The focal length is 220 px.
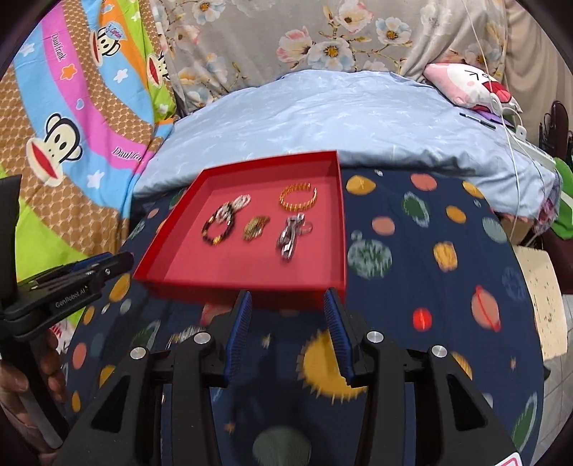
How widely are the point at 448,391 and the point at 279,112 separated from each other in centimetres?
68.6

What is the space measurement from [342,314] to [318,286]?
75 mm

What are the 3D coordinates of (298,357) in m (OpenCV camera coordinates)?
(0.009, 0.103, 0.177)

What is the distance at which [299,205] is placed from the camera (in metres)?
0.31

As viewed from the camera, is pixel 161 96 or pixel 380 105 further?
pixel 161 96

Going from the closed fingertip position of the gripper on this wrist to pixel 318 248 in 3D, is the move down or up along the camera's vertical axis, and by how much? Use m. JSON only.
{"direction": "up", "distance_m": 0.028}

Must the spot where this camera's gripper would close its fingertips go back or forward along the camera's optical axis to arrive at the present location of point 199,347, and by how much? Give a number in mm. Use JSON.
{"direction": "back", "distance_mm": 60}

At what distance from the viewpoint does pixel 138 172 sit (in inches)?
19.18

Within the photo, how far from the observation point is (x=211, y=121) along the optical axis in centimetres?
67.8

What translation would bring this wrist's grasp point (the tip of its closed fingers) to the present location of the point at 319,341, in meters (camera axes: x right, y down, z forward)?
(0.028, 0.053, 0.055)

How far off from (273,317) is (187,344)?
14.5 centimetres

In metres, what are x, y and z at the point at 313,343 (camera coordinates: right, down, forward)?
(0.023, 0.091, 0.184)

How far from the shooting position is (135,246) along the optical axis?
1.148ft

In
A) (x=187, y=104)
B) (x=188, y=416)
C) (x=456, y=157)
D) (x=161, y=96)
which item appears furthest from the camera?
(x=187, y=104)

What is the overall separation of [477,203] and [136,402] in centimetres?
42.5

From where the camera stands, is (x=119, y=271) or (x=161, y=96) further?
(x=161, y=96)

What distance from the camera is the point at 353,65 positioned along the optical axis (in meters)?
0.79

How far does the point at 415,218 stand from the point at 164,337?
34.8cm

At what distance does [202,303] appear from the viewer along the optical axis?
23.3 cm

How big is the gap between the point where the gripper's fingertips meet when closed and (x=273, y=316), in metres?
0.09

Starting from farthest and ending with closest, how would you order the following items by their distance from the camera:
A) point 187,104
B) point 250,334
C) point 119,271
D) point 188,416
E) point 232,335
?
point 187,104 → point 250,334 → point 119,271 → point 232,335 → point 188,416

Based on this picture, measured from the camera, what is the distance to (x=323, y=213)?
29.7 cm

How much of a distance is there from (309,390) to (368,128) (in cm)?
46.6

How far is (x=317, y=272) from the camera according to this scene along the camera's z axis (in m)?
0.24

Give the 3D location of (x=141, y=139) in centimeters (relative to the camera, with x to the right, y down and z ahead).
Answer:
(-47.7, -33.2, 55.0)

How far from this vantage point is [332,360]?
17.0cm

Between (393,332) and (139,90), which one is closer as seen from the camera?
(393,332)
